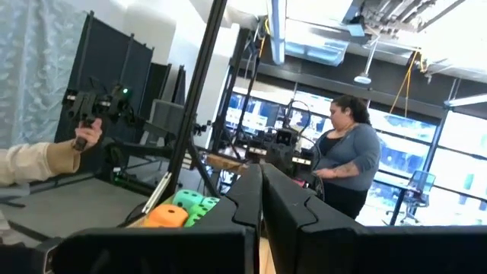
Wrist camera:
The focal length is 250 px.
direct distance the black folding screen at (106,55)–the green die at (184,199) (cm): 304.3
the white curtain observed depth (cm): 220.4
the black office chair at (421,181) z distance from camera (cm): 432.7
